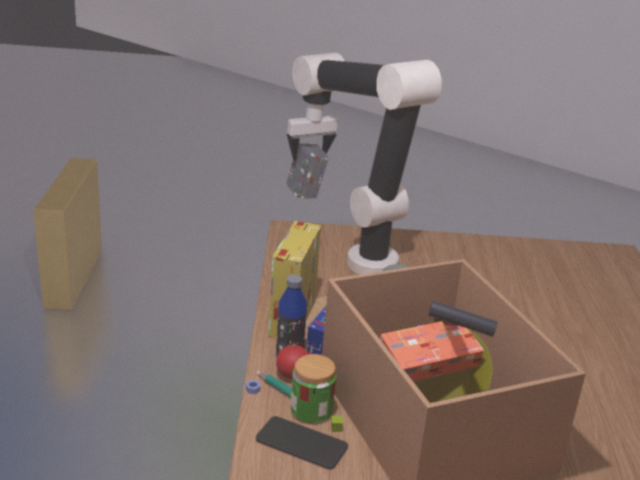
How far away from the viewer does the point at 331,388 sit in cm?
159.6

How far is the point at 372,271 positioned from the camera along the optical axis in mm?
2099

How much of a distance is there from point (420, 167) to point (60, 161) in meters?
1.850

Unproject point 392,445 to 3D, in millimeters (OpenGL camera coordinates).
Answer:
(123, -350, -1475)

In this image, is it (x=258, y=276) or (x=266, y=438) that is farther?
(x=258, y=276)

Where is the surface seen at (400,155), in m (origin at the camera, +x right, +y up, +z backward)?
(0.182, 0.191, -1.961)

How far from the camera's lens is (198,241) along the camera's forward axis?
12.149ft

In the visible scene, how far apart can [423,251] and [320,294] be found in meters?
0.362

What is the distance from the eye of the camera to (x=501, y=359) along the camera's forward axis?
5.461 ft

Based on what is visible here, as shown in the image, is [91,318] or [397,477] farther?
[91,318]

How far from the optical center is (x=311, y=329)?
1784 millimetres

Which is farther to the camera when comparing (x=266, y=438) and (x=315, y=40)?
(x=315, y=40)

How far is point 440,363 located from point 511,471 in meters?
0.218

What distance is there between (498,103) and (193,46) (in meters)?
2.270

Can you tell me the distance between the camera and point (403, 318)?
1.767 meters

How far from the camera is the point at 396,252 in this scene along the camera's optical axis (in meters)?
2.169

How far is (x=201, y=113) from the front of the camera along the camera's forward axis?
5.086 metres
